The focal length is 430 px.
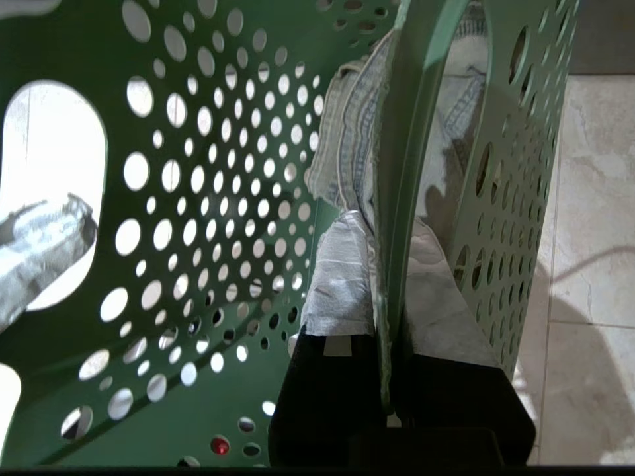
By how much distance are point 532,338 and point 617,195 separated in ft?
0.847

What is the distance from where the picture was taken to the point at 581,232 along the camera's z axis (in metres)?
0.644

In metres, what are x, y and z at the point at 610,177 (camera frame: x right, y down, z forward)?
(0.451, -0.093, 0.632)

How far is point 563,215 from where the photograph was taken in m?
0.651

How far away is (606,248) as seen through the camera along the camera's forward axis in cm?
63.5

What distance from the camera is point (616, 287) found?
0.632 metres

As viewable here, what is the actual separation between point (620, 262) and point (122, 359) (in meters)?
0.699

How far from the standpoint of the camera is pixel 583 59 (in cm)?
57.3

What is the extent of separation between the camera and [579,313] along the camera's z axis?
0.646 metres

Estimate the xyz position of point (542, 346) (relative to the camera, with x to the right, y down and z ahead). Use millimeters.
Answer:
(361, 175, 663)

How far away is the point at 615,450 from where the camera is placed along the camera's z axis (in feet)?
2.066

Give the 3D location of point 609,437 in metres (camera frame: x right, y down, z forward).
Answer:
(0.453, 0.310, 0.633)

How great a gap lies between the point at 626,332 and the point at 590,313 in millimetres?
58

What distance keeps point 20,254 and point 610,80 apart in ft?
2.521

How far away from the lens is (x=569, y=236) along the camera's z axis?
64.8 cm

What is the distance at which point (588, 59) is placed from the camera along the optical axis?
1.893ft

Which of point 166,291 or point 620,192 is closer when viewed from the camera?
point 166,291

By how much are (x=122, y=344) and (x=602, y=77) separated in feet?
2.428
